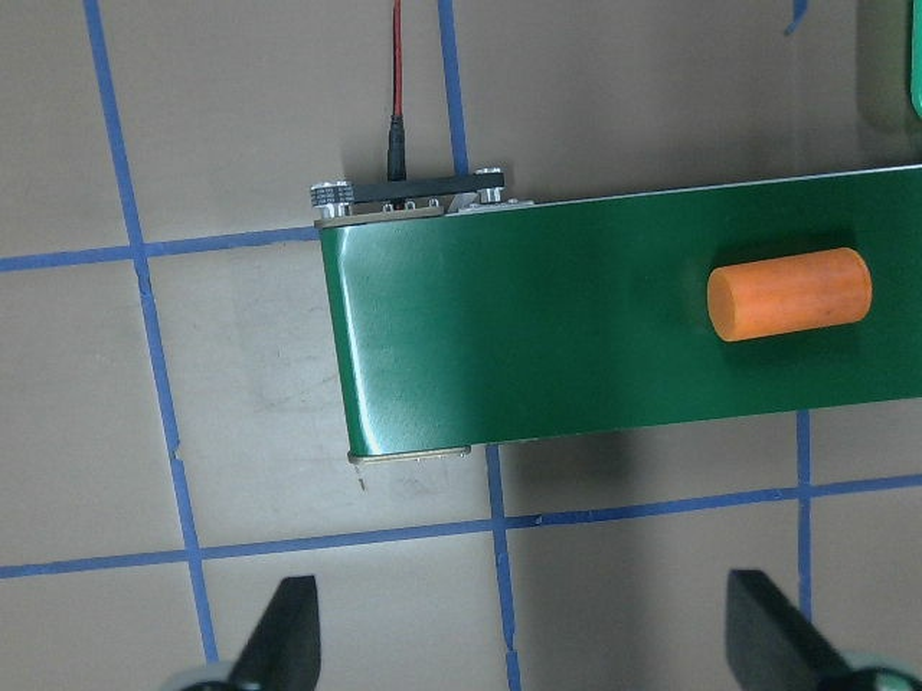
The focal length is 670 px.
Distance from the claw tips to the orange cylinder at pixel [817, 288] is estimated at 311 mm.
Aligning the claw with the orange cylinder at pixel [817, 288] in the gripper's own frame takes 190 mm to the right and 66 mm up.
